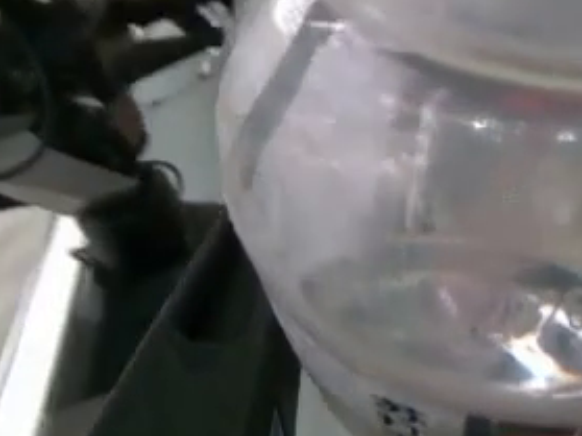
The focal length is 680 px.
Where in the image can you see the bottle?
(564, 211)

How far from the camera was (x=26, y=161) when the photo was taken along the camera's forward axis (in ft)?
2.311

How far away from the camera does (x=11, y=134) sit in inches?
28.29

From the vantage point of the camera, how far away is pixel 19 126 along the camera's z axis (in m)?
0.721

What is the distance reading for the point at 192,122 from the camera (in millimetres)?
2808

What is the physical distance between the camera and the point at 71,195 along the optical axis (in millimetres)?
729

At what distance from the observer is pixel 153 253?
768 mm
